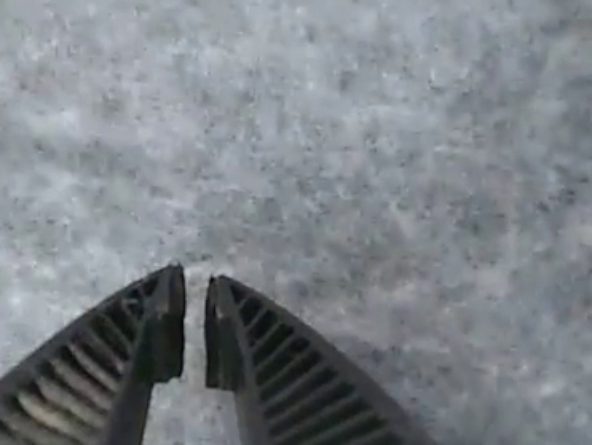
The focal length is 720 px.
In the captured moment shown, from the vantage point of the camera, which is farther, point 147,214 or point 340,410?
point 147,214

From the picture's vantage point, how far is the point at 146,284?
0.121 meters

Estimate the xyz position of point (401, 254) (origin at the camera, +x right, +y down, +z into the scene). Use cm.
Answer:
(2.0, 0.6, 14.1)

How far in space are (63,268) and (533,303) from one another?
0.298 feet

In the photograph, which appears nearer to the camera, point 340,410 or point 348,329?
point 340,410

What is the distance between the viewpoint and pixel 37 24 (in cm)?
14.2

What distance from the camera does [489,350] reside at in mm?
140

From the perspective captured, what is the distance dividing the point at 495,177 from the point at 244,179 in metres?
0.049

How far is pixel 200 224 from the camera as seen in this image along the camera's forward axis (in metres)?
0.141

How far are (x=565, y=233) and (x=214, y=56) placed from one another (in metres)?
0.077

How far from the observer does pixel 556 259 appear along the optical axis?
14.2cm

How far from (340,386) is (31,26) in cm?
9.5

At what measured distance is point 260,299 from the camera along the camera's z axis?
11.9cm

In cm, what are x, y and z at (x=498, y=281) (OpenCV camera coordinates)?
(3.8, 1.1, 14.1)

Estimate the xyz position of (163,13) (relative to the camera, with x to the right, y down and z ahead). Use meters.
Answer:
(-0.027, -0.043, 0.143)

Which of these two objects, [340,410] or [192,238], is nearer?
[340,410]

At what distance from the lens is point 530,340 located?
0.141 m

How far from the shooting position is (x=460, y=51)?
144mm

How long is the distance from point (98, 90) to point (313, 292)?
5.9 centimetres

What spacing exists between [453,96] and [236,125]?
4.3cm

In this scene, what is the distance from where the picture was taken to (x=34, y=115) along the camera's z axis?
0.462ft
